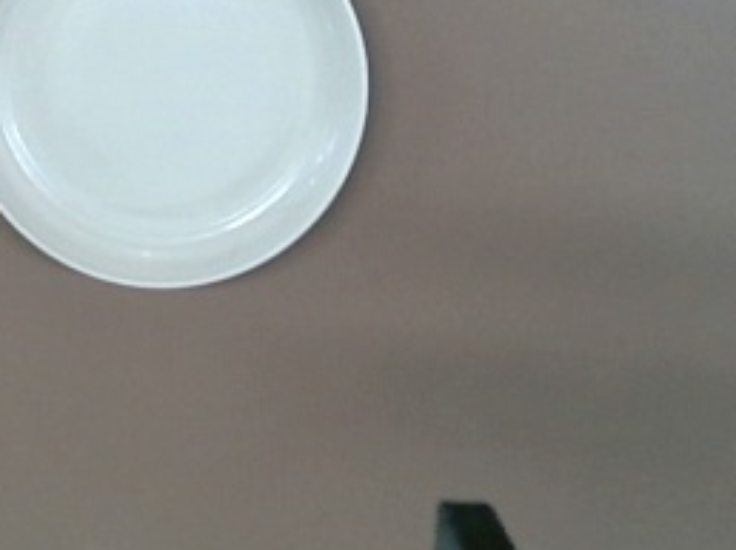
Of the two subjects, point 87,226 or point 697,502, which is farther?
point 697,502

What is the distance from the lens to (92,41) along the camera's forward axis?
52.6cm

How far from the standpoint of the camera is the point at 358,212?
0.575 metres

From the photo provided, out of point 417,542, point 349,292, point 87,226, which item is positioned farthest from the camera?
point 417,542

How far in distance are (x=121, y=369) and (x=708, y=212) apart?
31.5 centimetres

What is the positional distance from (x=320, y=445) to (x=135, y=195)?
169 mm

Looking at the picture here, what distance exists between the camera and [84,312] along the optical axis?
0.571 m

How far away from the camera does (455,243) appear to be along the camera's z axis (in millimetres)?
587

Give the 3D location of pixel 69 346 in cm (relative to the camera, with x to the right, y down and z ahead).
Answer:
(-15.7, 3.8, 57.6)

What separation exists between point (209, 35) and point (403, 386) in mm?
212

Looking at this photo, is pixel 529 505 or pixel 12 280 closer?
pixel 12 280

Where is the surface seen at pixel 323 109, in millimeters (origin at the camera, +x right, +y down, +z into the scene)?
(-22, -82, 543)

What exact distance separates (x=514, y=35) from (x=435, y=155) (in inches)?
2.82

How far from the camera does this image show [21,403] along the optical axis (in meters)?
0.582

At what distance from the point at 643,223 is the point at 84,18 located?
0.304 m

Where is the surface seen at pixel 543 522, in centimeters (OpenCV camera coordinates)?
(9.1, 13.2, 64.0)

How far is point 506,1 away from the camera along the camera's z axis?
0.551 m

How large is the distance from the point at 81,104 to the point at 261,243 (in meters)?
0.114

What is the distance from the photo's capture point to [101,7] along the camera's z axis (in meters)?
0.521

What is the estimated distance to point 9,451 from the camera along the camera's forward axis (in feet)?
1.935

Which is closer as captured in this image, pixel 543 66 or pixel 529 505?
pixel 543 66

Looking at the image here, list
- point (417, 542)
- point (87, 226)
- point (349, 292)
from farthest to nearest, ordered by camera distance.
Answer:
point (417, 542), point (349, 292), point (87, 226)

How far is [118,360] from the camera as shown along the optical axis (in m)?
0.582
